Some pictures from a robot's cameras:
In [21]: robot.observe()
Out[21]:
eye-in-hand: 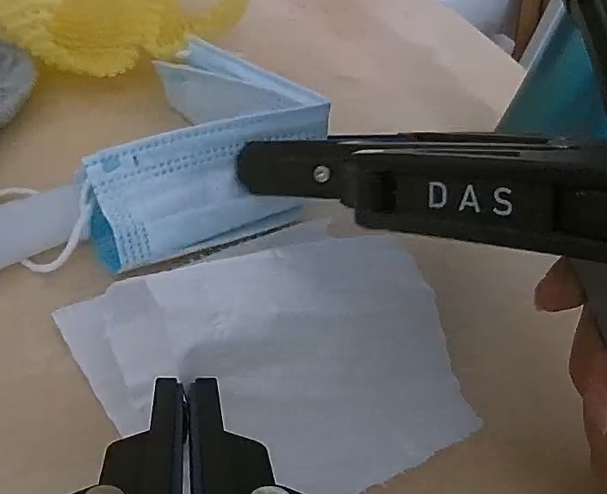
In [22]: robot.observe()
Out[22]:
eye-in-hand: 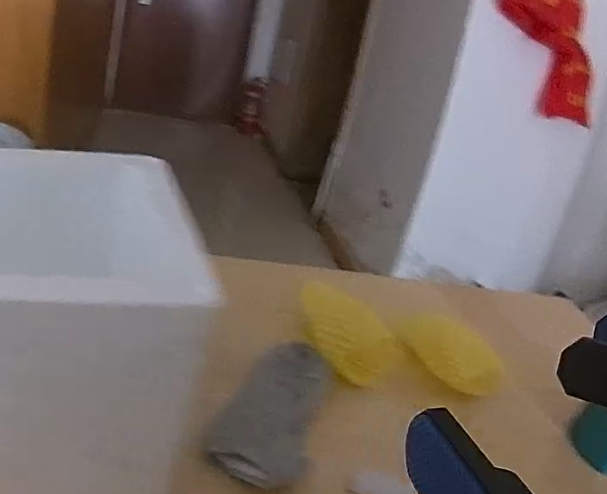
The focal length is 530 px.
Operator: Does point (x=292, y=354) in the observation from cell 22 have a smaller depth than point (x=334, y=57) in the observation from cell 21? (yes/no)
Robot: no
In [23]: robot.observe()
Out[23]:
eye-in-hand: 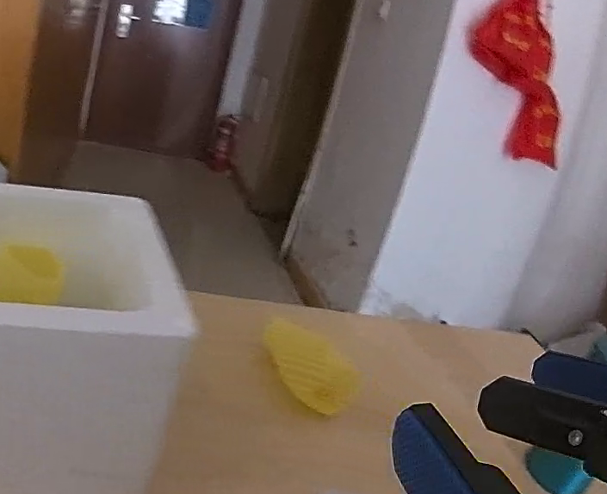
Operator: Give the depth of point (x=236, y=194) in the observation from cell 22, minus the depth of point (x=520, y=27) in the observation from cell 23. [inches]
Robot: 50.1
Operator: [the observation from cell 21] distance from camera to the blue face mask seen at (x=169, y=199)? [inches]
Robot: 6.5
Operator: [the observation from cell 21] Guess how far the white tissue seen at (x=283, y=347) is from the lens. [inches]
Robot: 6.2
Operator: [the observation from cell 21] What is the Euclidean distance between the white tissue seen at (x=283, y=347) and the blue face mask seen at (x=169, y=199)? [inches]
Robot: 2.3
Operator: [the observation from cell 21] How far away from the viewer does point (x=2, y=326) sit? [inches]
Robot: 5.4
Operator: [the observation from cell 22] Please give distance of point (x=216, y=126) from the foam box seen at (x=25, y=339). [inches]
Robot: 155.1
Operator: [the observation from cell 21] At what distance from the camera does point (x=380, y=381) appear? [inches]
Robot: 6.7
